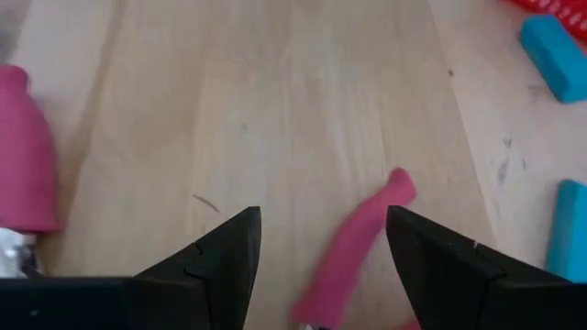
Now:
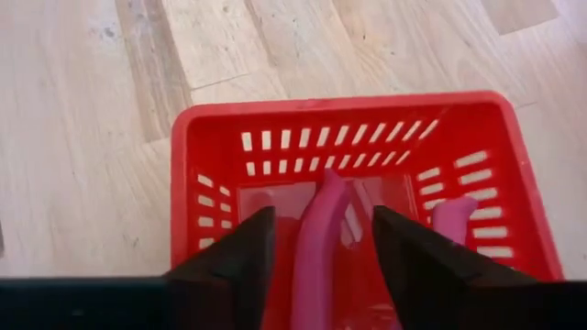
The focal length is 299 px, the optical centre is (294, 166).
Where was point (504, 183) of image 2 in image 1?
out of view
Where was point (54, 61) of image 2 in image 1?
out of view
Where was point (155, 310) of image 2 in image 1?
on the gripper
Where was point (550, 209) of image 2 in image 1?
out of view
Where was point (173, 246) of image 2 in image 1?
moved
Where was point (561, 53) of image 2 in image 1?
out of view
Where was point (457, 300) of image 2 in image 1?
on the gripper
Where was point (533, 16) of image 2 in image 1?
out of view
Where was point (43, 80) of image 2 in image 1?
out of view
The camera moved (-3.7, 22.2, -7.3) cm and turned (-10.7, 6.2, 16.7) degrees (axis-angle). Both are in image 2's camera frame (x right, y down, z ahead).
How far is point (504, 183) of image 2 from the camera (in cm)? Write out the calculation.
Same point in image 1: out of view, so can't triangulate
Depth by eye ≈ 9.9 cm
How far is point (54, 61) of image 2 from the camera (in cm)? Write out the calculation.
Same point in image 1: out of view, so can't triangulate
Depth by eye ≈ 14.8 cm
